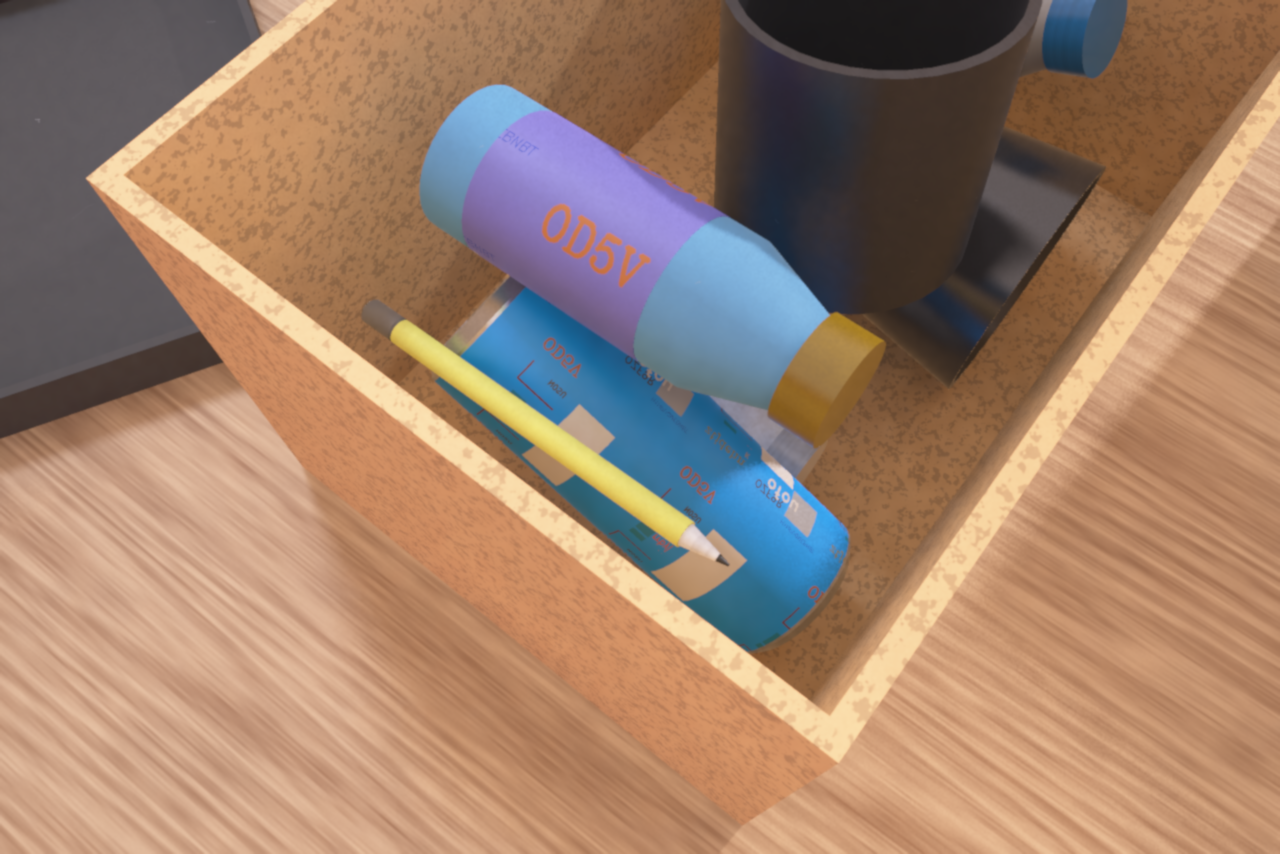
Taking depth into account, the pen near (540, 431) and the spot at pixel (553, 687) are 5 in apart.
The estimated depth of the pen near (540, 431) from the camera is 11 in.
Taking depth into account, the can near (669, 460) and the bottle near (643, 263) are 3 in apart.
The depth of the can near (669, 460) minus the depth of the bottle near (643, 263) comes out to 2 in.
The direct distance between the spot at pixel (681, 152) and the spot at pixel (440, 750) works out to 10 in.
The spot at pixel (469, 847) has a depth from the camera of 13 in.
Measured from the camera, the spot at pixel (532, 381) is 11 in away.
The estimated distance from the spot at pixel (532, 381) to the spot at pixel (469, 847) is 6 in.
